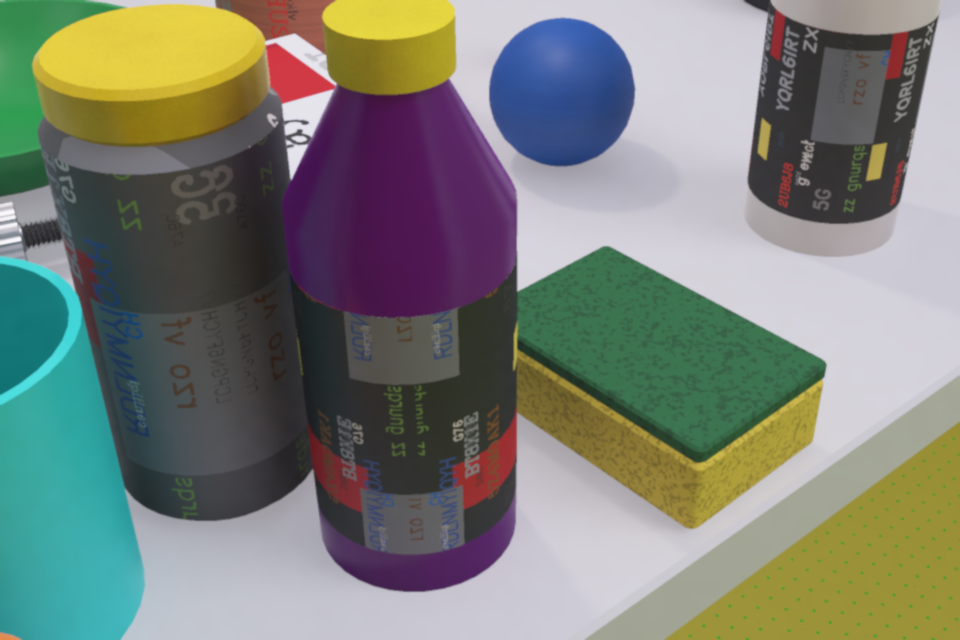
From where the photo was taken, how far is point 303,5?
21.70 inches

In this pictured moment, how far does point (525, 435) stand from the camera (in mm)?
406

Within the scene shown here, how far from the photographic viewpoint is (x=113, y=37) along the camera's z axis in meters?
0.32

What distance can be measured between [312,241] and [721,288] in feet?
0.73

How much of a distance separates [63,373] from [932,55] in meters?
0.50

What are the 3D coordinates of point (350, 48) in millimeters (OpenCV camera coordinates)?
(-28, -59, 276)

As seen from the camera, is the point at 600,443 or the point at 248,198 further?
the point at 600,443

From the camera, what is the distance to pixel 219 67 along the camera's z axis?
303 mm

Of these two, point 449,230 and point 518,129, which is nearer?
point 449,230

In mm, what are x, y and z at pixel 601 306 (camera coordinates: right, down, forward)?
(39, -4, 407)

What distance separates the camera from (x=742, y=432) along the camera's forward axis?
361mm

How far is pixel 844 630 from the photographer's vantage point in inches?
46.29

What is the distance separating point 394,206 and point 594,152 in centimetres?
25.8

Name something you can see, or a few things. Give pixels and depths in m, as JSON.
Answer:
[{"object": "ball", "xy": [561, 92], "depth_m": 0.510}, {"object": "bottle", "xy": [405, 306], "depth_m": 0.296}]

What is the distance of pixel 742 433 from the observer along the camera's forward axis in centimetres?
36.1

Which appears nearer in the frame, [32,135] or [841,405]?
[841,405]

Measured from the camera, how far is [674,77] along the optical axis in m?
0.63

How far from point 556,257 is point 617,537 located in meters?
0.15
